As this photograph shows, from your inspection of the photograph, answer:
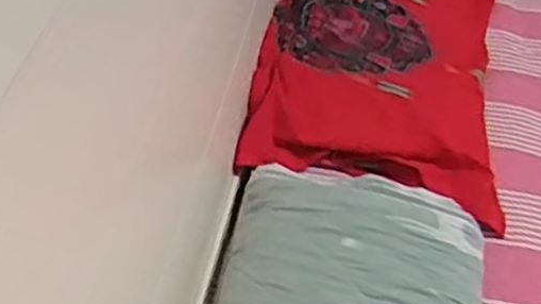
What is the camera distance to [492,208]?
3.901ft

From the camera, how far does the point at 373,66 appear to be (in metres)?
1.32

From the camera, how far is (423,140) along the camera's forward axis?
1214 mm

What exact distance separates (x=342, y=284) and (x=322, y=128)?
1.030 ft

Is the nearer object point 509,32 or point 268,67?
point 268,67

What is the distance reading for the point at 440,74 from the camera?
1360 millimetres

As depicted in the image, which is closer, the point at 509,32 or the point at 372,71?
the point at 372,71

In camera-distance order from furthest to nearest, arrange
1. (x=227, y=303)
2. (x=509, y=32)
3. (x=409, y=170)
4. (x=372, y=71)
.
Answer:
(x=509, y=32)
(x=372, y=71)
(x=409, y=170)
(x=227, y=303)

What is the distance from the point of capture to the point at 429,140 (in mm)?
1218

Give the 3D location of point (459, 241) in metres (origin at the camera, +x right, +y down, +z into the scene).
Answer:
(0.247, 0.117, 1.045)

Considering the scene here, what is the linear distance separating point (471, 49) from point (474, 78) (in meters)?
0.09

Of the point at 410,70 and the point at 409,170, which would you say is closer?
the point at 409,170

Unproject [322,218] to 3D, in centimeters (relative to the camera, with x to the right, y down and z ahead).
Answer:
(6.6, 8.3, 101.8)

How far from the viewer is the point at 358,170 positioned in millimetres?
1191

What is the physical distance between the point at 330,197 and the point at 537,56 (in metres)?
0.68

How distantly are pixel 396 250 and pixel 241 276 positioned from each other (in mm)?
196

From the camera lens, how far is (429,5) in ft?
4.95

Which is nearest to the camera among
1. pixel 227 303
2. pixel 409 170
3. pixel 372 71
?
pixel 227 303

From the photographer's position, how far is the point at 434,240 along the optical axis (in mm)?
1025

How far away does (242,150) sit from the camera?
3.907 feet

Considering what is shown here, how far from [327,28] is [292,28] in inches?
2.60

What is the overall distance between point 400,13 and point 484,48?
0.17m

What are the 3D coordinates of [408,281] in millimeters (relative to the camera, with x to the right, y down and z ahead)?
(166, 154, 964)
